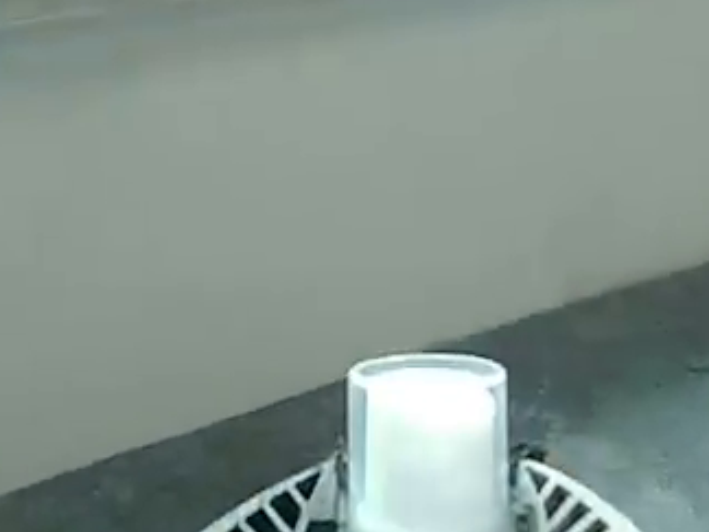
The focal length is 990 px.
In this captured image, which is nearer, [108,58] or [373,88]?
[108,58]

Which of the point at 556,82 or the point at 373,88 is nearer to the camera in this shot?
the point at 373,88

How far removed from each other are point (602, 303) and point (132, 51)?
37.4 centimetres

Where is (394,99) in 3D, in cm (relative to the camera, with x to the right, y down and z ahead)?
(2.1, -8.6, 52.1)

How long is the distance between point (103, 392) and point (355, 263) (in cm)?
15.3

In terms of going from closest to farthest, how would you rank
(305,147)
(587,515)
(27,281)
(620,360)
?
(587,515) → (27,281) → (305,147) → (620,360)

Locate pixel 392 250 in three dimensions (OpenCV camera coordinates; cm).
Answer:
(2.2, -0.9, 56.3)

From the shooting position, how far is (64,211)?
0.46 meters

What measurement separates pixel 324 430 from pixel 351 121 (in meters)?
0.17

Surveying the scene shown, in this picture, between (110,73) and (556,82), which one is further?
(556,82)

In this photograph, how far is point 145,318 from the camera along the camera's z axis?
0.51 meters

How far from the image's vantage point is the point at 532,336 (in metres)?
0.64

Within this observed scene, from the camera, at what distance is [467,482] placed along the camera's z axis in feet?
0.38

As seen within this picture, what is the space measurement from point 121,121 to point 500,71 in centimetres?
21.0

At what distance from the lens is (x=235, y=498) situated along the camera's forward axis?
1.679ft

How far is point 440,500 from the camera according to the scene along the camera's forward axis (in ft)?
0.38

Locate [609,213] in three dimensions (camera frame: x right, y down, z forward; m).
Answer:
(0.164, -0.034, 0.637)

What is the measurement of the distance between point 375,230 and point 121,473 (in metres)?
0.19

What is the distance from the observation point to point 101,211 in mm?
470

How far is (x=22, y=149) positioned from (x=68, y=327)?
0.305ft

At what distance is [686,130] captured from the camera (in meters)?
0.64

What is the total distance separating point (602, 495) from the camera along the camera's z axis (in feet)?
1.66

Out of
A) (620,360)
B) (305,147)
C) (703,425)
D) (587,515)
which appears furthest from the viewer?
(620,360)
